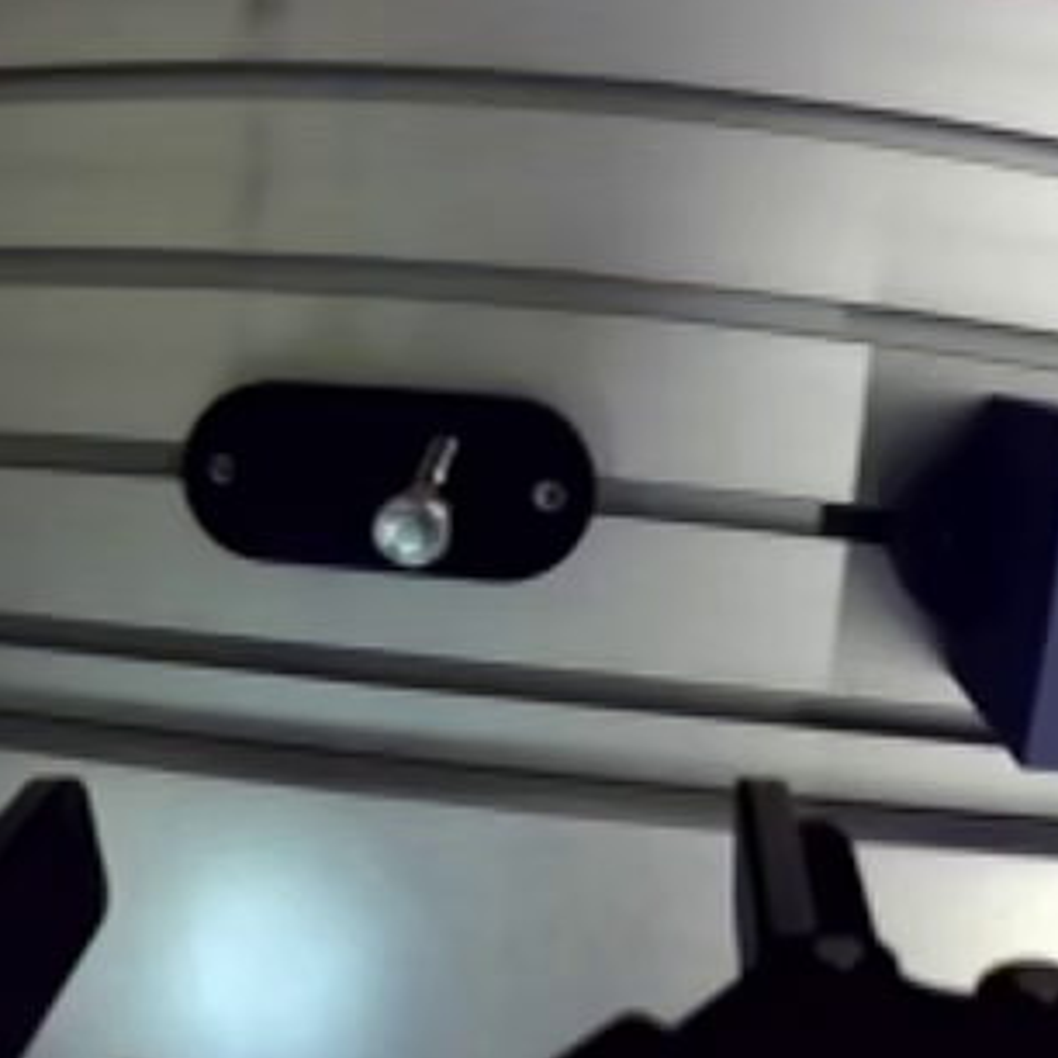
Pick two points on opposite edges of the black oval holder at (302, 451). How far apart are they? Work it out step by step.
True span ~ 10.3 cm
Opposite edges: (181, 464), (591, 496)
Span in pixels = sqrt((591 - 181)**2 + (496 - 464)**2) = 411 px
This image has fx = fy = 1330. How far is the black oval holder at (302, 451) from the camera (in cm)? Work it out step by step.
Distance from the camera = focal length * true span / span in pixels = 1330 * 10.3 / 411 = 33.3 cm
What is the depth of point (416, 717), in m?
0.343
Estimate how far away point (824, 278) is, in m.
0.313
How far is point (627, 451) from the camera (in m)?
0.325
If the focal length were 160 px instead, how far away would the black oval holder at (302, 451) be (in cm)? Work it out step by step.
Distance from the camera = focal length * true span / span in pixels = 160 * 10.3 / 411 = 4.0 cm
